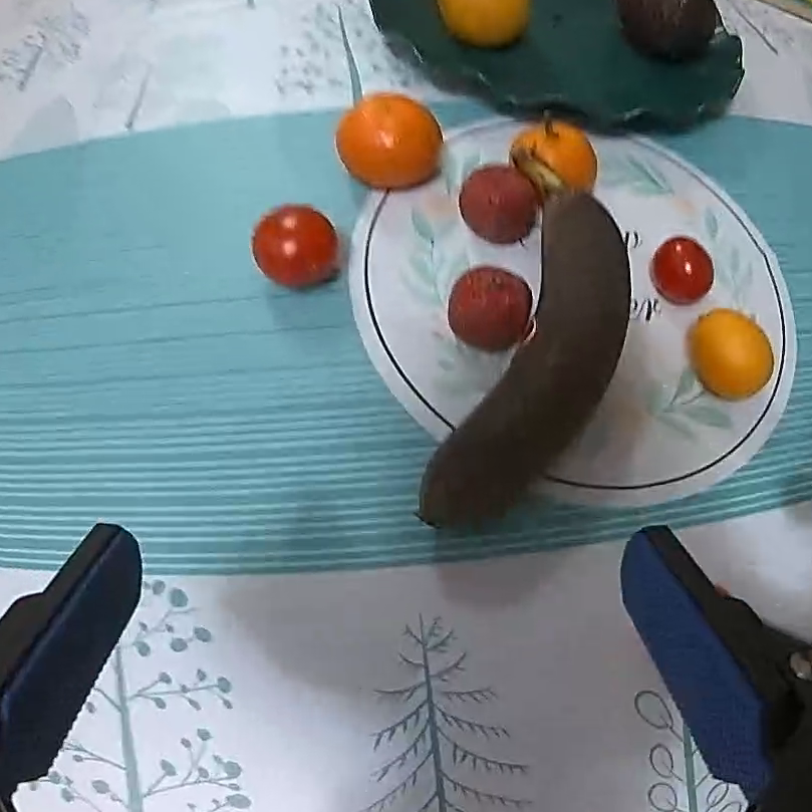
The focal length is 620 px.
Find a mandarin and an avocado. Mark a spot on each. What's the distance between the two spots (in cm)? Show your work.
Mandarin: at (388, 140), depth ≈ 24.5 cm
Avocado: at (664, 11), depth ≈ 28.6 cm
Gap in the image plane ≈ 19.5 cm
Depth gap = 28.6 - 24.5 = 4.1 cm
Distance = sqrt(gap in the image plane^2 + depth gap^2) = sqrt(19.5^2 + 4.1^2) = 19.9 cm
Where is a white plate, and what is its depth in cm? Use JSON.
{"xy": [669, 456], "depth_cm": 20.5}
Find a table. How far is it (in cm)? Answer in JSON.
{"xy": [278, 687], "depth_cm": 17.2}
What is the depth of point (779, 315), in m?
0.234
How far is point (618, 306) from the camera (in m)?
0.200
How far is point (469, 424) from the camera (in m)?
0.189
